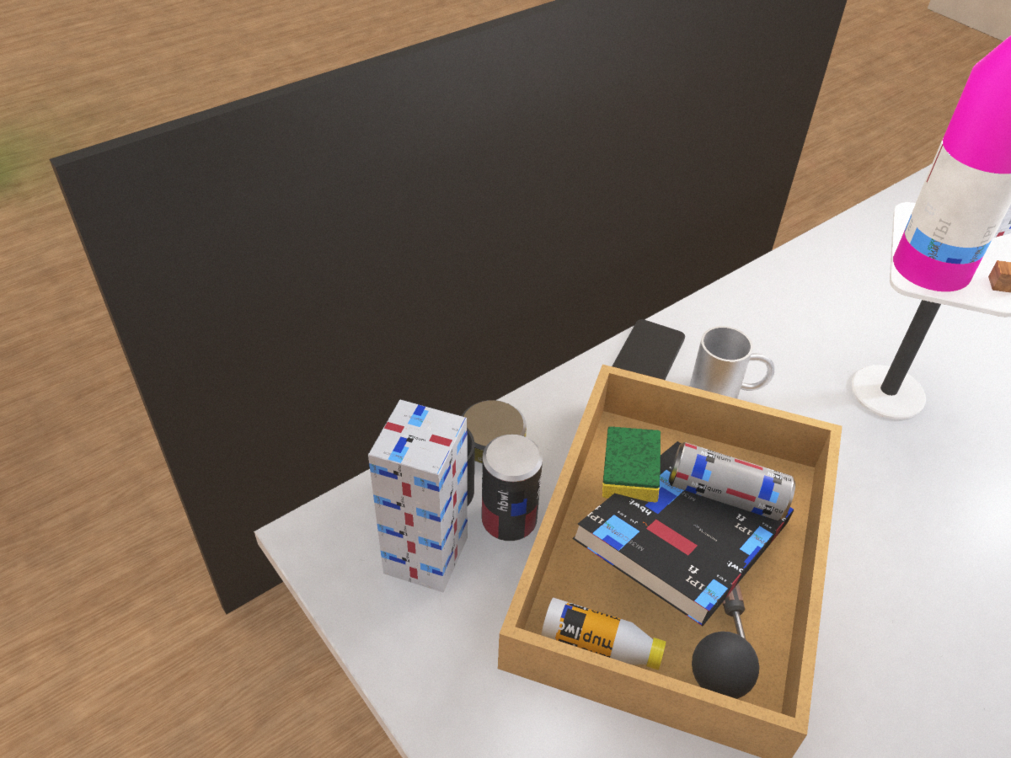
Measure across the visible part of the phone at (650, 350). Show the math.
Real size ≈ 7.4 cm
Opposite edges: (626, 339), (673, 362)
Size in pixels = √((673 - 626)² + (362 - 339)²) = 52 px
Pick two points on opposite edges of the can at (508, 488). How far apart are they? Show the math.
Real size ≈ 6.3 cm
Opposite edges: (482, 488), (539, 488)
Size in pixels = 539 - 482 = 57 px
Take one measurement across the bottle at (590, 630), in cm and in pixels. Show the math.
Real size ≈ 12.4 cm
Opposite edges: (546, 616), (662, 653)
Size in pixels = √((662 - 546)² + (653 - 616)²) = 122 px
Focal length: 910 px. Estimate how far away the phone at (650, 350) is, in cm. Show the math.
Distance = focal length × real size / size in pixels = 910 × 7.4 / 52 = 129.5 cm
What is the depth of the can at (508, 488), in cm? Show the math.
Distance = focal length × real size / size in pixels = 910 × 6.3 / 57 = 100.6 cm
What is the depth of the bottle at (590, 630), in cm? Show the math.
Distance = focal length × real size / size in pixels = 910 × 12.4 / 122 = 92.5 cm
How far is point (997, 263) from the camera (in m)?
1.02
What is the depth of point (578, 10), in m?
1.38
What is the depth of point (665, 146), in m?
1.72
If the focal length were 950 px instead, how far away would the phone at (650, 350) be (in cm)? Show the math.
Distance = focal length × real size / size in pixels = 950 × 7.4 / 52 = 135.2 cm
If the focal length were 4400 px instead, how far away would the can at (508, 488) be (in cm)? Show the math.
Distance = focal length × real size / size in pixels = 4400 × 6.3 / 57 = 486.3 cm
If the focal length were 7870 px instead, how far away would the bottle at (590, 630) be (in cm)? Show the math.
Distance = focal length × real size / size in pixels = 7870 × 12.4 / 122 = 799.9 cm
